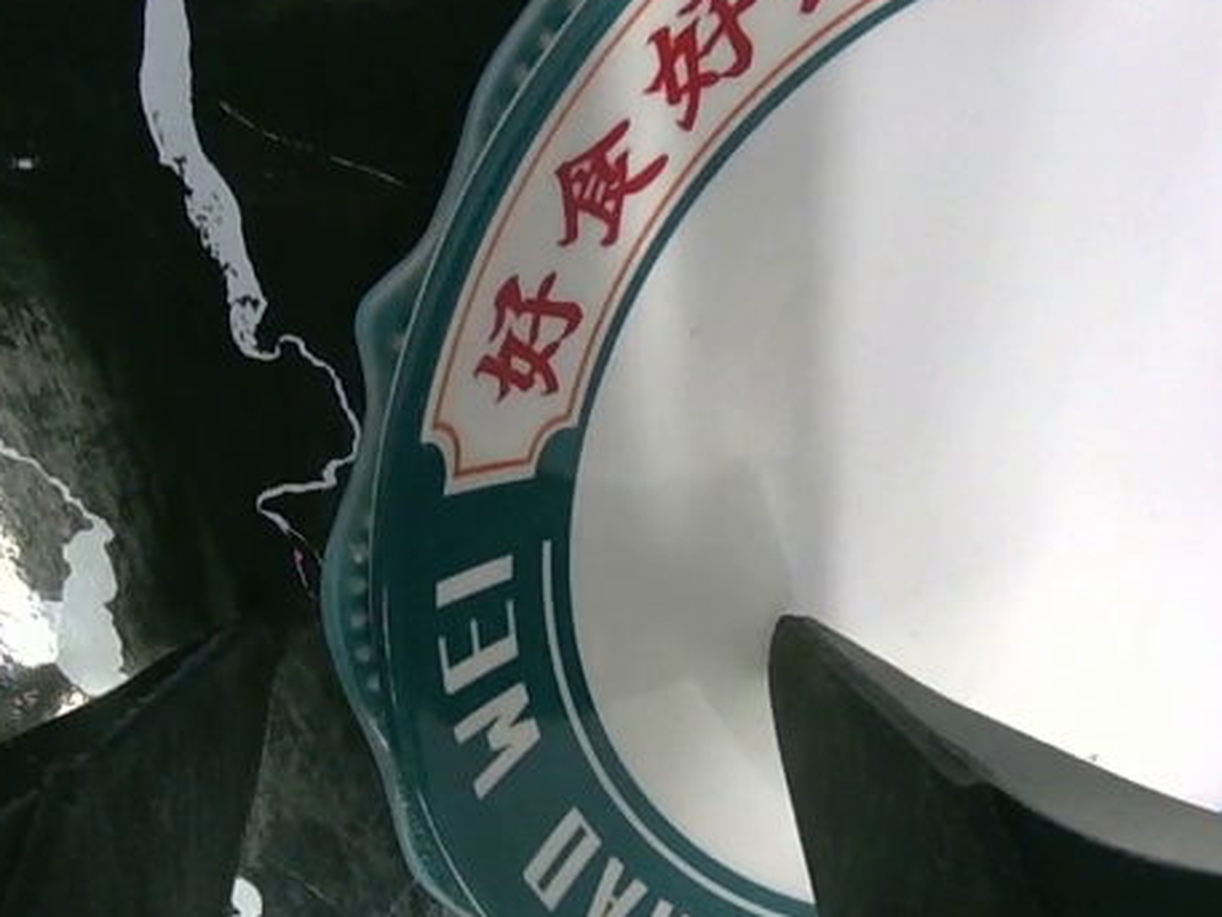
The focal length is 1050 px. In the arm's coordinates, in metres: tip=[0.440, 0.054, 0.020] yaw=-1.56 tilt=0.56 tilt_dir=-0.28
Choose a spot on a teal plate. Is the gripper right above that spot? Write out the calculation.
Teal plate: pixel (562, 533)
Going straight down, the gripper lands at: (516, 642)
Error right in the picture: about 0.004 m
Error up in the picture: about 0.020 m
Picture right, in the arm's axes = (cos(yaw), sin(yaw)) = (cos(-1.56), sin(-1.56)) = (0.011, -1.000)
Picture up, in the arm's axes = (-sin(yaw), cos(yaw)) = (1.000, 0.011)
Move = error right * picture right + error up * picture up = 0.004 * (0.011, -1.000) + 0.020 * (1.000, 0.011) = (0.020, -0.004) m
Target = tip + move = (0.440, 0.054) + (0.020, -0.004) = (0.460, 0.050) m
Distance to move = sqrt(0.020^2 + (-0.004)^2) = 0.02040 m
Lined up (within 0.02 m)? 0.02040 >= 0.02, so no
